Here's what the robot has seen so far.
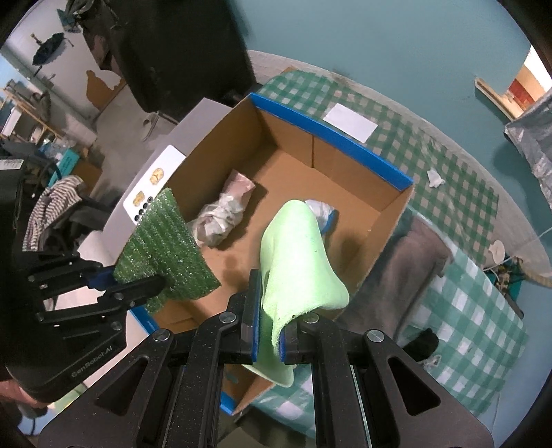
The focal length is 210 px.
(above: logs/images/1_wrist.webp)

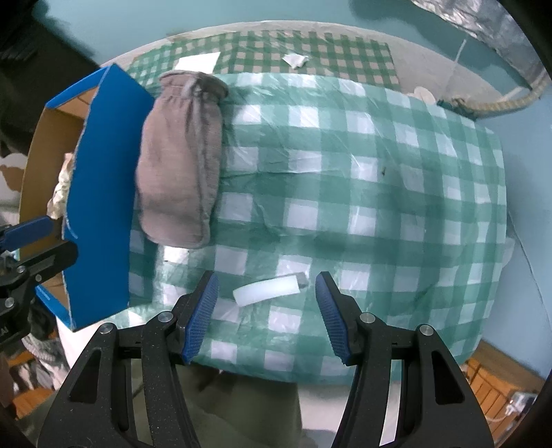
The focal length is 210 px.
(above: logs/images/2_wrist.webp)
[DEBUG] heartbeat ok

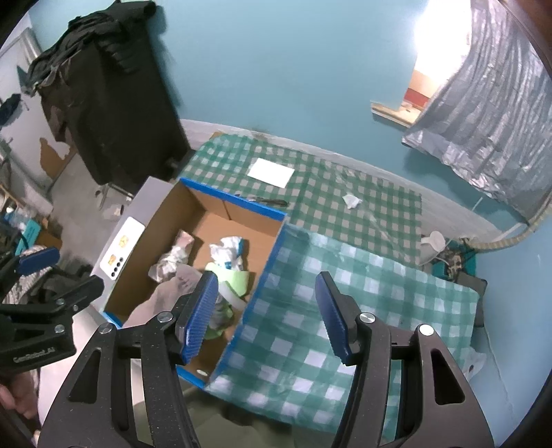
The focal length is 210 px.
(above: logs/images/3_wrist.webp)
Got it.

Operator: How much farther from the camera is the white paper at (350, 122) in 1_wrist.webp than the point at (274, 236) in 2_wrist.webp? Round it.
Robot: 48 cm
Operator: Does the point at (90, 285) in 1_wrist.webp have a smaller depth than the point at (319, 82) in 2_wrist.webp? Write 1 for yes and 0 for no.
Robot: 1
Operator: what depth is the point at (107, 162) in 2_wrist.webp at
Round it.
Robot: 19 cm
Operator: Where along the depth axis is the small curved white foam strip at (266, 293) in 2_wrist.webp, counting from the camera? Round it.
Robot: 21 cm
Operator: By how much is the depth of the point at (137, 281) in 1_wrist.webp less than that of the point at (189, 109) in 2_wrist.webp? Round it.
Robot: 6 cm
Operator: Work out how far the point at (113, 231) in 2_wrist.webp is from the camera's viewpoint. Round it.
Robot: 21 cm
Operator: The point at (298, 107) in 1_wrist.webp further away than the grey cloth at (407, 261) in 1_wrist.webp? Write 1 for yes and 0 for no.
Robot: 1
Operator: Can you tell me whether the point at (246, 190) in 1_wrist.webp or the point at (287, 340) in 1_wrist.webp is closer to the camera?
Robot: the point at (287, 340) in 1_wrist.webp
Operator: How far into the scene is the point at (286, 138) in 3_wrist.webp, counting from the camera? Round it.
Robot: 98 cm
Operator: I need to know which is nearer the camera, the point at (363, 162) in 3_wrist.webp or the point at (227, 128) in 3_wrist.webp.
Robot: the point at (363, 162) in 3_wrist.webp
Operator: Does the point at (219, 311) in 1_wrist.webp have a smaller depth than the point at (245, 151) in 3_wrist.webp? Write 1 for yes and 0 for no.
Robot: 1
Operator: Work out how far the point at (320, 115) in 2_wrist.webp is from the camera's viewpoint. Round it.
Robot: 22 cm
